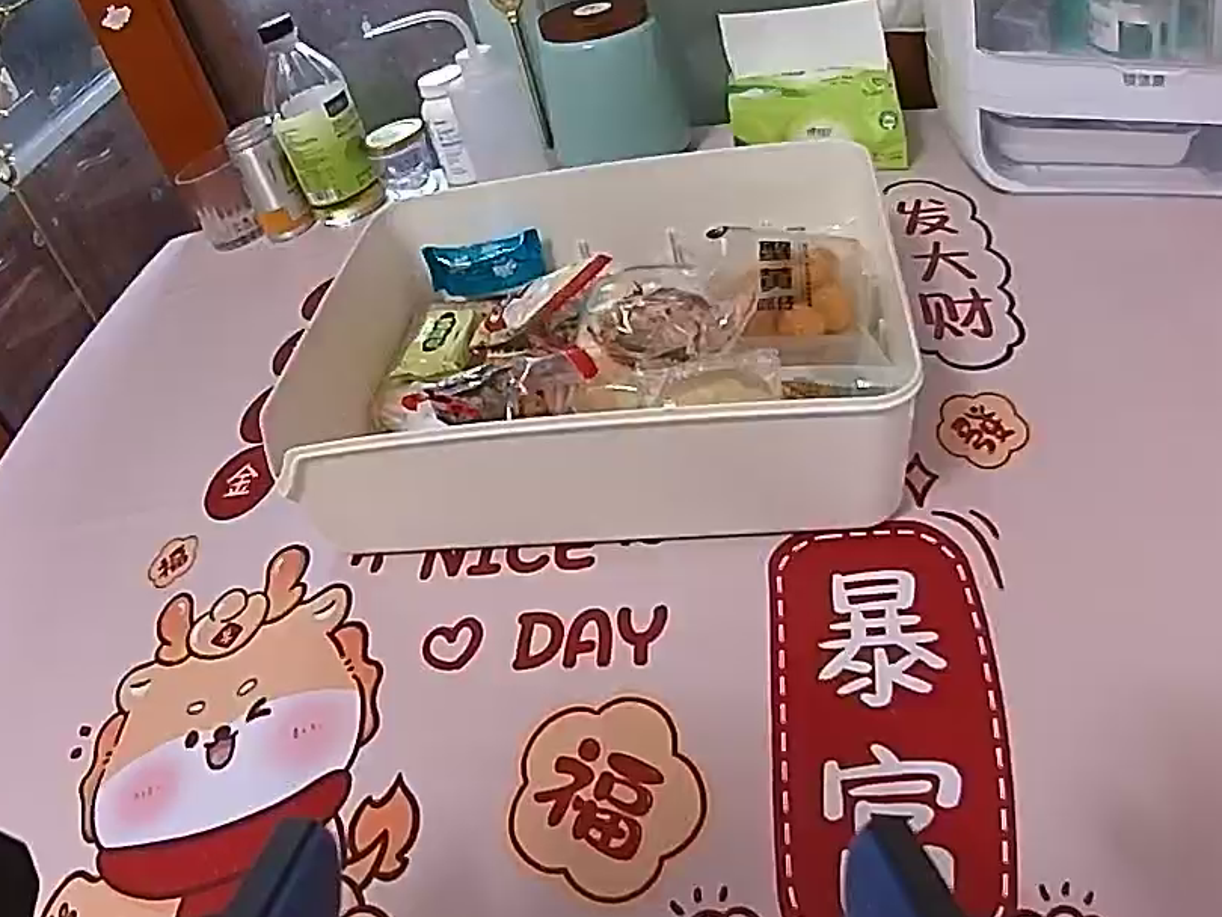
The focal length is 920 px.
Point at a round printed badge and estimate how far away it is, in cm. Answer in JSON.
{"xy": [608, 797], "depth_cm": 36.4}
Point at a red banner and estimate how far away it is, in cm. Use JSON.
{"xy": [892, 711], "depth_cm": 35.7}
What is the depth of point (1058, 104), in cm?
48.3
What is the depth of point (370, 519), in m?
0.449
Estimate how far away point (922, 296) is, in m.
0.512
